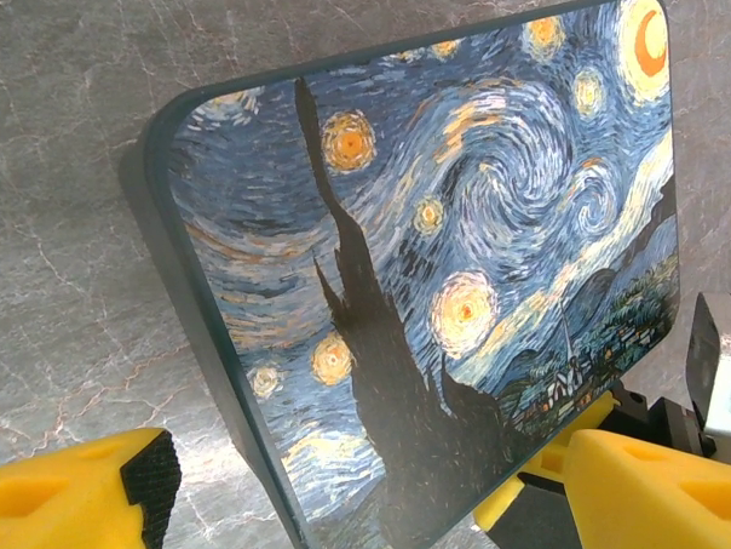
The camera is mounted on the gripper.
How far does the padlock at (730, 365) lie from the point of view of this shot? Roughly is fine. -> about 15 cm
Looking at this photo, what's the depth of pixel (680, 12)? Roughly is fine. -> about 30 cm
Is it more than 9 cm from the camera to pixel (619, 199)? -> yes
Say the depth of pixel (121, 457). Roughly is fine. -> about 8 cm
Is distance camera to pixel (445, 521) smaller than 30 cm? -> yes
